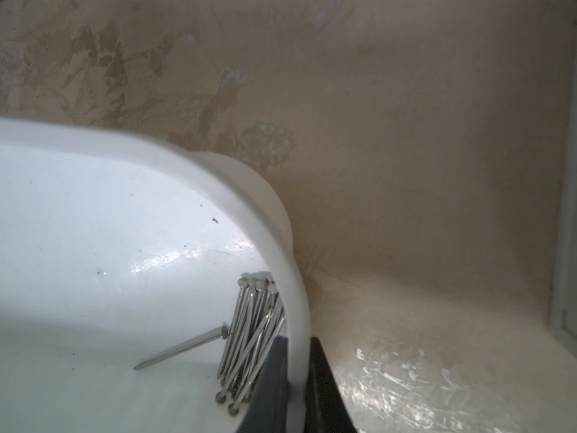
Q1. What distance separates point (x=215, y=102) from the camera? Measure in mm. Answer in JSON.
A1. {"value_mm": 169}

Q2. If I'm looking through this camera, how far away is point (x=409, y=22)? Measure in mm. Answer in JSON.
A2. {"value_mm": 116}

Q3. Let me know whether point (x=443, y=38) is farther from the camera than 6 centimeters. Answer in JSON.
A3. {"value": true}

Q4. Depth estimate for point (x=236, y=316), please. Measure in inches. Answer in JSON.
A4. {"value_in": 5.6}

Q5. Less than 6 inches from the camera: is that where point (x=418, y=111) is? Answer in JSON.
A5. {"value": true}

